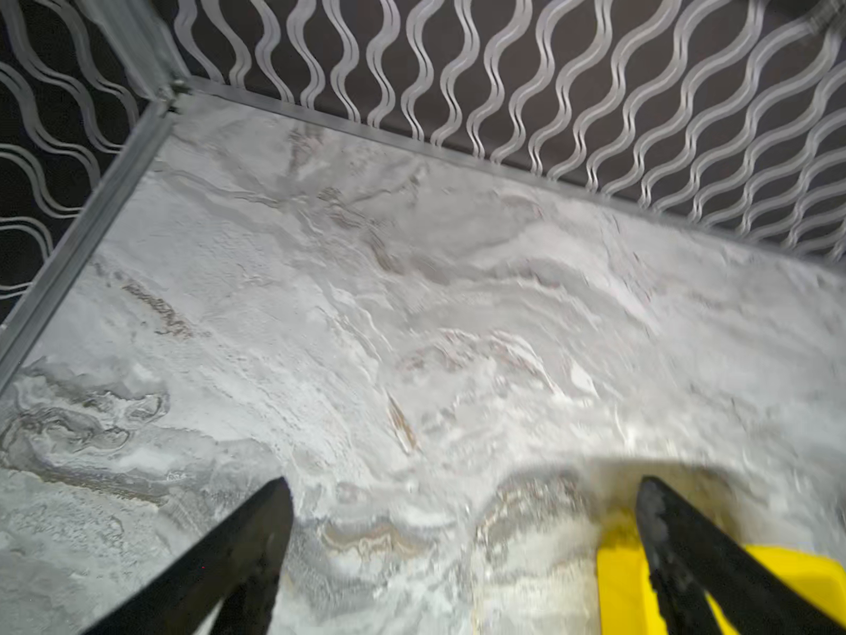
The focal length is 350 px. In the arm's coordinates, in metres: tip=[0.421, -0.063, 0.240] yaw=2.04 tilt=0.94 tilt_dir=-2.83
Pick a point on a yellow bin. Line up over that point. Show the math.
Yellow bin: at (815, 576)
Going straight down, the gripper lands at: (406, 495)
Error right in the image ~ 0.320 m
Error up in the image ~ -0.056 m
Image right, in the arm's axes = (cos(yaw), sin(yaw)) = (cos(2.04), sin(2.04)) = (-0.452, 0.892)
Image up, in the arm's axes = (-sin(yaw), cos(yaw)) = (-0.892, -0.452)
Move = error right * image right + error up * image up = 0.320 * (-0.452, 0.892) + (-0.056) * (-0.892, -0.452) = (-0.095, 0.311) m
Target = tip + move = (0.421, -0.063) + (-0.095, 0.311) = (0.326, 0.248) m
Length of the move = sqrt((-0.095)**2 + 0.311**2) = 0.325 m
Already lined up (within 0.02 m)? 0.325 >= 0.02, so no
